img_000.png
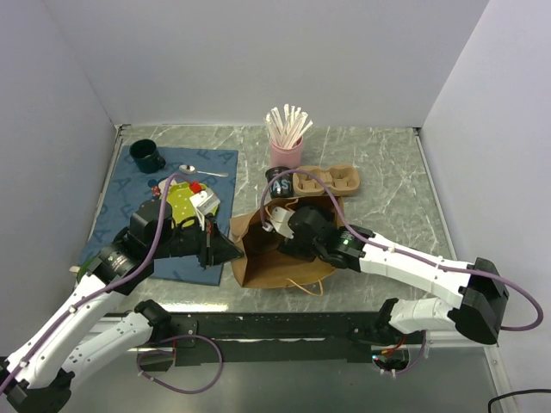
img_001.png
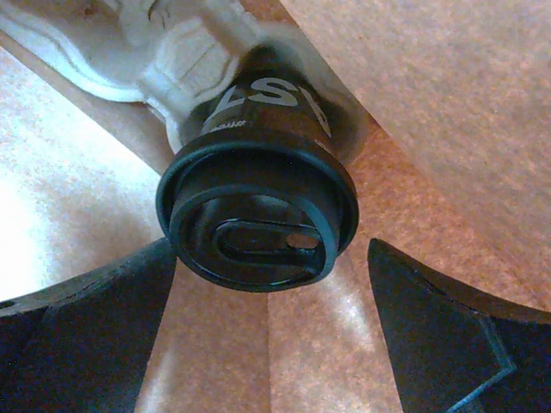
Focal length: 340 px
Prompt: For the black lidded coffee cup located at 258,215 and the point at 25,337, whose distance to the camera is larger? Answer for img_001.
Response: the black lidded coffee cup located at 258,215

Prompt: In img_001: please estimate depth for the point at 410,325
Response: 0.10 m

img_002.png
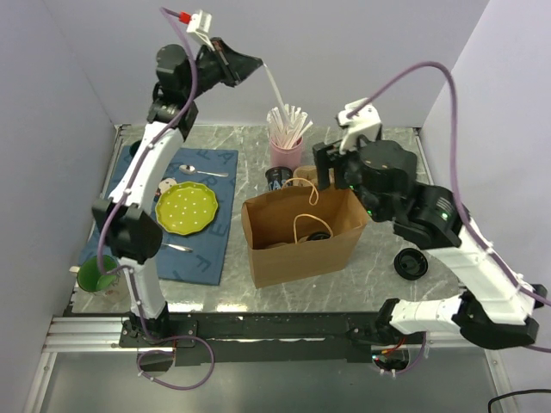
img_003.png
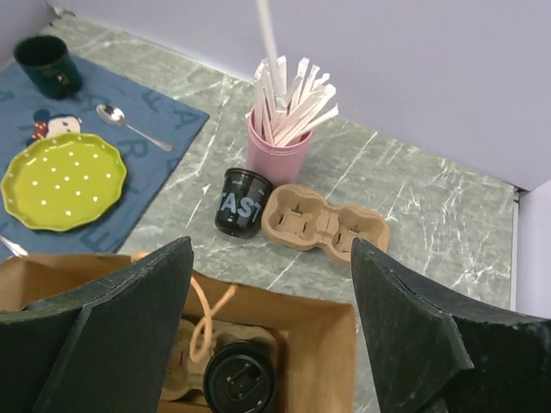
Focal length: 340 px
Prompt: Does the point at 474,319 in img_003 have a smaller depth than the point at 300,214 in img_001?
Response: yes

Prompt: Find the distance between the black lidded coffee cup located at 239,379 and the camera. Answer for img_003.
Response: 0.40 m

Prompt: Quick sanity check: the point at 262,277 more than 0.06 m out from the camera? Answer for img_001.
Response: yes

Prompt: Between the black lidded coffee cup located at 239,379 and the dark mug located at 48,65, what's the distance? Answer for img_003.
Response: 0.63 m

